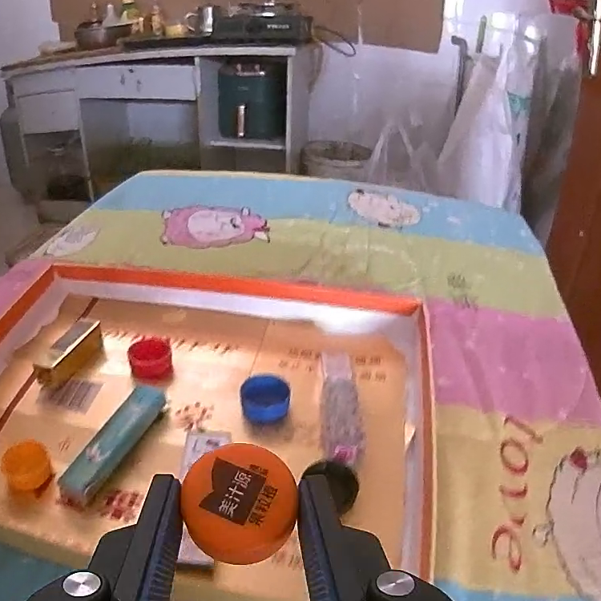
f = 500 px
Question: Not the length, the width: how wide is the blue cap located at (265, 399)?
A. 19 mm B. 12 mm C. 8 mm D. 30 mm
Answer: D

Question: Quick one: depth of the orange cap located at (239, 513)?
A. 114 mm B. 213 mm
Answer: A

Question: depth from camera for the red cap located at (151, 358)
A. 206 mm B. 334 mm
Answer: B

